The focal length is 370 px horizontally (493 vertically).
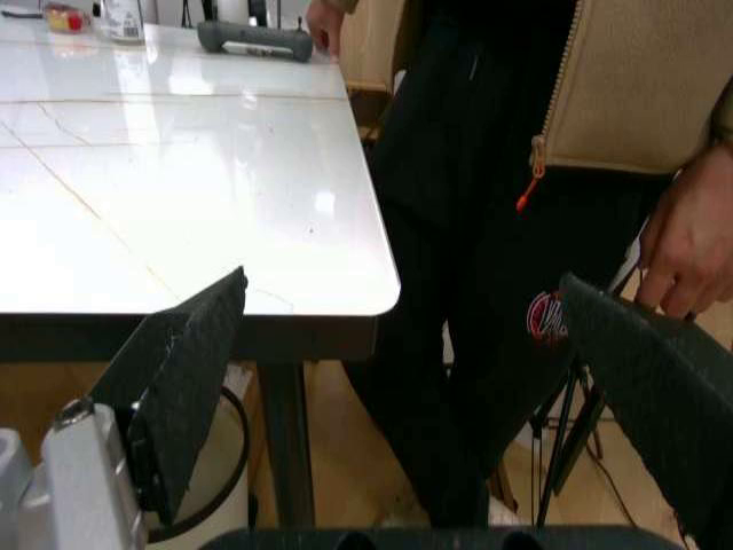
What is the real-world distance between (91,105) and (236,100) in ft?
0.561

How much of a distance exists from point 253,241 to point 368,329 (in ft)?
0.347

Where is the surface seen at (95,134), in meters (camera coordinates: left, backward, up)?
(0.284, -0.383, 0.114)

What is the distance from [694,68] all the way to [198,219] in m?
0.424

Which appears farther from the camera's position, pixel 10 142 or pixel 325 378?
pixel 325 378

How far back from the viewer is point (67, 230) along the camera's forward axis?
0.268 metres

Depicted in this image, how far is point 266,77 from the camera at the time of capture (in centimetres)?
60.9

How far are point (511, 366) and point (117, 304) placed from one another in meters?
0.464

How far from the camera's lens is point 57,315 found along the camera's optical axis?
0.217 metres

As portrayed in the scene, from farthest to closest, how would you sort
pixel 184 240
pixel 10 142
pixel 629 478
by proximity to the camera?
pixel 629 478 > pixel 10 142 > pixel 184 240

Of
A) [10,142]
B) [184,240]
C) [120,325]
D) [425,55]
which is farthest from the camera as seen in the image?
[425,55]

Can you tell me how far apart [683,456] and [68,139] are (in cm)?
49.1

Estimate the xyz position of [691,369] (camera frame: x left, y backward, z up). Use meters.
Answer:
(-0.072, -0.080, -0.015)

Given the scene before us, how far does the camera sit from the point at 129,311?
223 millimetres

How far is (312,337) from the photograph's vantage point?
0.253 metres

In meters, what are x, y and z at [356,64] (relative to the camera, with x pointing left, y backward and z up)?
(0.050, -2.167, 0.944)

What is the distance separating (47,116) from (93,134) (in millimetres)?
72

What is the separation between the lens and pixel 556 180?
1.288 ft

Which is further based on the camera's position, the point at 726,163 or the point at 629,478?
the point at 629,478

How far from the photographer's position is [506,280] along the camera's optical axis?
1.496 ft

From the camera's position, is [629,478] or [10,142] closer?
[10,142]

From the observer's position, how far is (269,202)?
1.084 feet

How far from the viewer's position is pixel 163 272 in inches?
9.81
